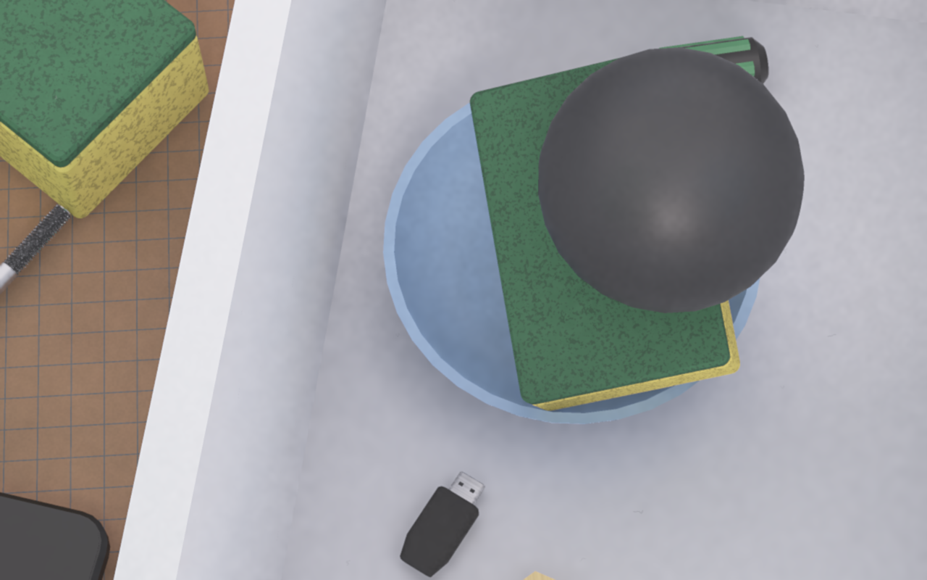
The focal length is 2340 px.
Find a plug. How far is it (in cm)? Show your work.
Position in the image: (442, 525)
Edges: (414, 568), (473, 479)
Size in the image = sqrt((473 - 414)^2 + (568 - 479)^2) = 107 px
Physical size: about 3.0 cm
Distance from the camera = focal length * physical size / size in the image = 2340 * 3.0 / 107 = 65.6 cm
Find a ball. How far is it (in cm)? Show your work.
Position in the image: (670, 180)
Edges: (574, 272), (766, 88)
Size in the image = sqrt((766 - 574)^2 + (272 - 88)^2) = 266 px
Physical size: about 6.4 cm
Distance from the camera = focal length * physical size / size in the image = 2340 * 6.4 / 266 = 56.3 cm
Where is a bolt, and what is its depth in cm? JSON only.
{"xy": [32, 245], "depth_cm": 67.1}
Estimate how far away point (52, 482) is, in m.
0.651
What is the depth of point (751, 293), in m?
0.639
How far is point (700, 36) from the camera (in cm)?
70.0
